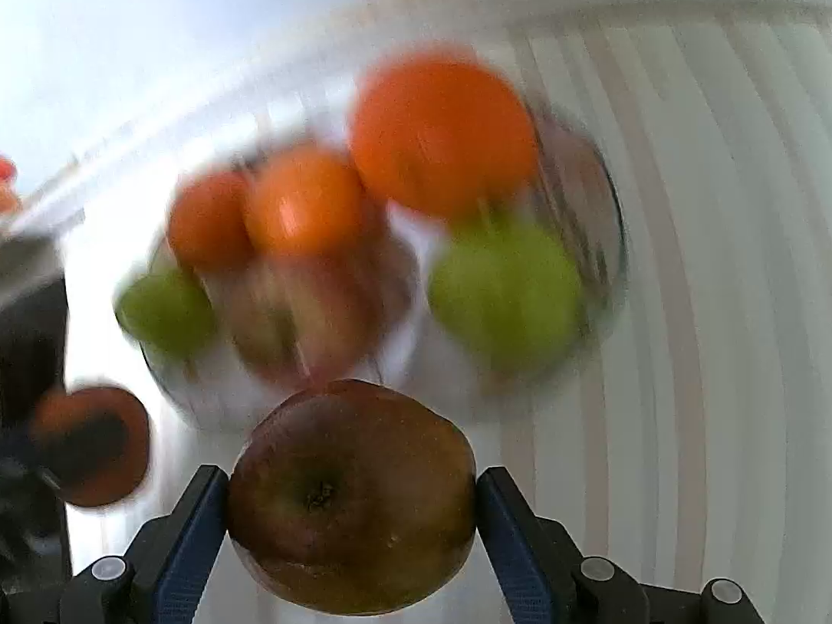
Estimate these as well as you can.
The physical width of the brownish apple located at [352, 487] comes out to 0.058 m.
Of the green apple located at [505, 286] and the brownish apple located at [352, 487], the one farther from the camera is the green apple.
